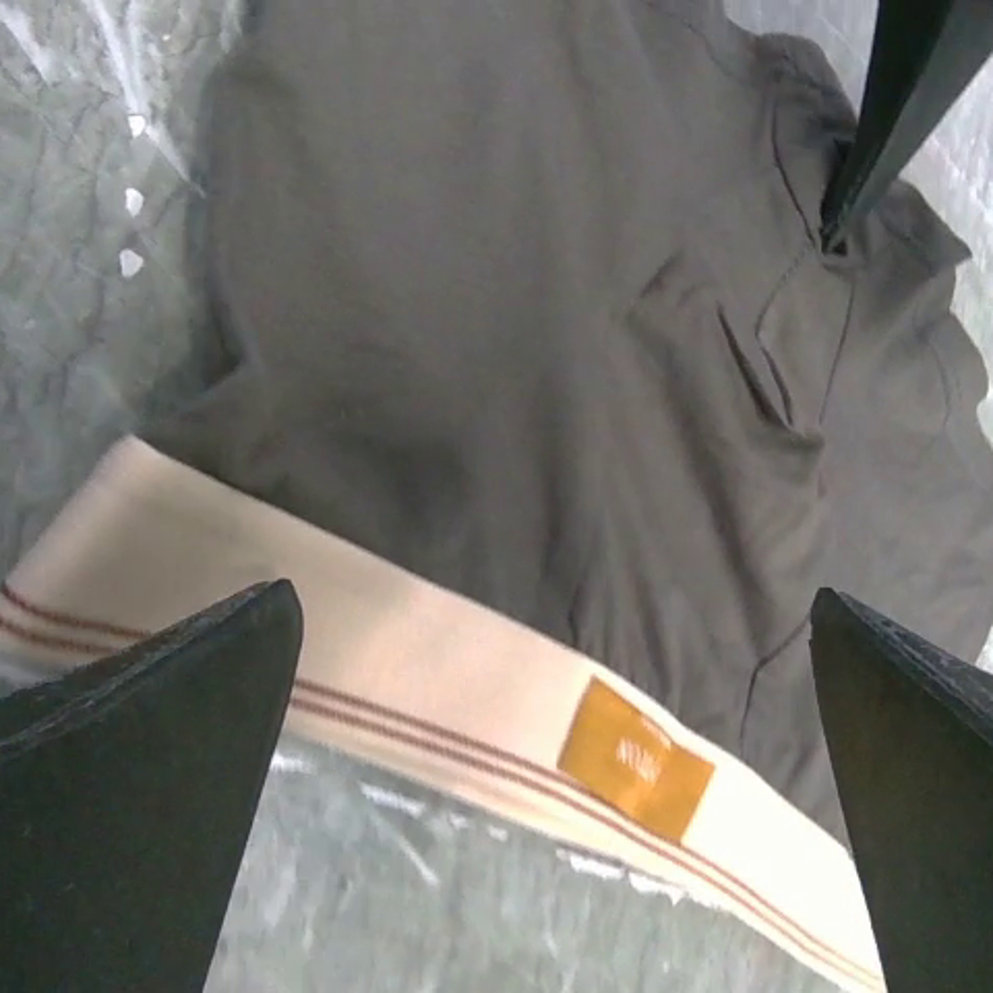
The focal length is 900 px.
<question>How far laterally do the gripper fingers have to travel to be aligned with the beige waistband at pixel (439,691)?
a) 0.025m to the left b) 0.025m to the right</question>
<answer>a</answer>
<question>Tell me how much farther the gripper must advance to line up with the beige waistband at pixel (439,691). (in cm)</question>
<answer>0.7cm</answer>
